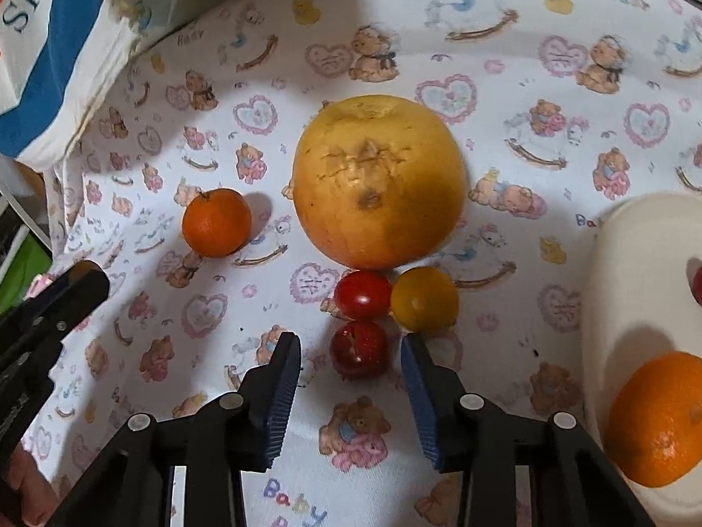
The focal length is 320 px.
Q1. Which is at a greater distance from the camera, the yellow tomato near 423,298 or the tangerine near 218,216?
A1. The tangerine

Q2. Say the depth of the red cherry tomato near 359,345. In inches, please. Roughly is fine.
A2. Around 5 inches

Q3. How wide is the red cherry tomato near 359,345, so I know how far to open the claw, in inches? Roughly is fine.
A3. Around 1 inch

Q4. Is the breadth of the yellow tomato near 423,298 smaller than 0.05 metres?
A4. Yep

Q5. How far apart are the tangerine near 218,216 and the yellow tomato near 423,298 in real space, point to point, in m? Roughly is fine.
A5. Around 0.13 metres

